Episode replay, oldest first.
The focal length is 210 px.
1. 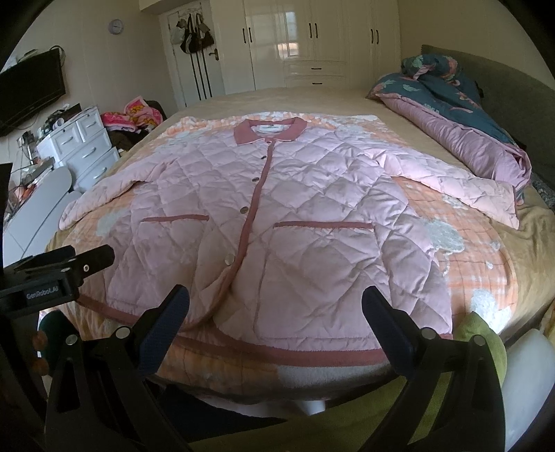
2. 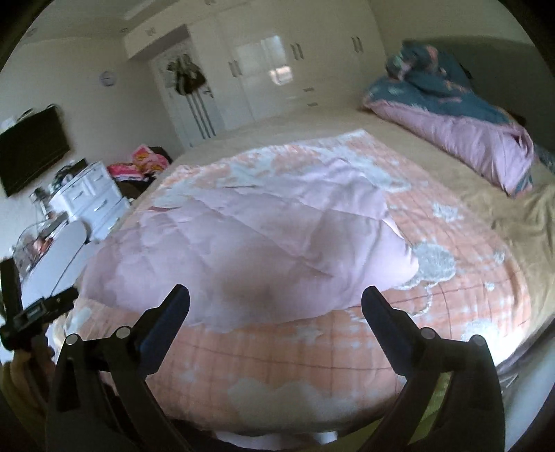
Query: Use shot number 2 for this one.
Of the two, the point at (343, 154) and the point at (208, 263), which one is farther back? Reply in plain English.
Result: Of the point at (343, 154) and the point at (208, 263), the one with the larger depth is the point at (343, 154).
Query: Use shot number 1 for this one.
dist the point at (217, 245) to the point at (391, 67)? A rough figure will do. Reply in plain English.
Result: The direct distance between the point at (217, 245) and the point at (391, 67) works out to 315 cm.
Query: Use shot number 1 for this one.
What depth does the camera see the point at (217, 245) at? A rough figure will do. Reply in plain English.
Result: The camera is separated from the point at (217, 245) by 29 cm.
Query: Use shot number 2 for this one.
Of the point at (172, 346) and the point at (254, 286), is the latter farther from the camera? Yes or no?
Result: no
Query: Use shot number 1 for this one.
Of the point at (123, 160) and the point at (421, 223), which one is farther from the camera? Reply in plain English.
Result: Between the point at (421, 223) and the point at (123, 160), the more distant from the lens is the point at (123, 160).
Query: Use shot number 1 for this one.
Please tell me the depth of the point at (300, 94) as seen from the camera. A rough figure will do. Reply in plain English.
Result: The point at (300, 94) appears at a camera distance of 126 cm.
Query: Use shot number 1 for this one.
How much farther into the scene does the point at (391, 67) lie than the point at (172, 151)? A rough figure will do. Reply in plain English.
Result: The front-to-back separation from the point at (172, 151) back to the point at (391, 67) is 134 cm.
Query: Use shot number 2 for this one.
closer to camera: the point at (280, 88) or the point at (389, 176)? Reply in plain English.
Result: The point at (280, 88) and the point at (389, 176) differ in depth, and the closer of them is the point at (389, 176).
